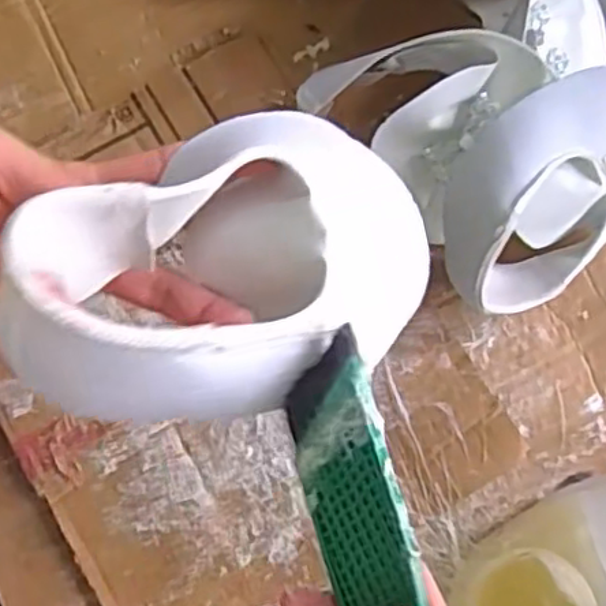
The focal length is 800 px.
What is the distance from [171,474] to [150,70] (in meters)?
0.272

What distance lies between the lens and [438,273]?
20.18 inches

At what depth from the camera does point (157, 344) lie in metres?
0.240

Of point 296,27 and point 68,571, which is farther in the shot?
point 296,27

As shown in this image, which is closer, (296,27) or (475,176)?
(475,176)

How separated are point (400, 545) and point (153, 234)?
0.435ft

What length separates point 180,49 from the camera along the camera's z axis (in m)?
0.545

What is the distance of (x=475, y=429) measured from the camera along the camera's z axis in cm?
48.7

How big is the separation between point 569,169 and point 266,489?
25.4 centimetres

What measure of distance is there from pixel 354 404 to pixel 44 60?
397 millimetres

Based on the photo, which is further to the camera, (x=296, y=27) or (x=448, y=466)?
(x=296, y=27)

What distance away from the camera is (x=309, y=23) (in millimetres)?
551

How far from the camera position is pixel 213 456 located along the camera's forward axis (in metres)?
0.477

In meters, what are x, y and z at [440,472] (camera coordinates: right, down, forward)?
(0.082, 0.101, 0.479)

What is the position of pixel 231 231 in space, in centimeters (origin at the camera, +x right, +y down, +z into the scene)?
(-2.7, -2.7, 30.0)

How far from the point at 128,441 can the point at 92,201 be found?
253mm

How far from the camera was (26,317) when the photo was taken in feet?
0.763

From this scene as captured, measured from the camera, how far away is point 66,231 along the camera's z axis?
0.836 ft

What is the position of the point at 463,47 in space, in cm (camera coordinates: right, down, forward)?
(9.0, -14.4, 44.9)

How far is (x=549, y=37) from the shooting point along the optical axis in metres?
0.502

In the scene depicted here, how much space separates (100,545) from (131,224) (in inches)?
10.39
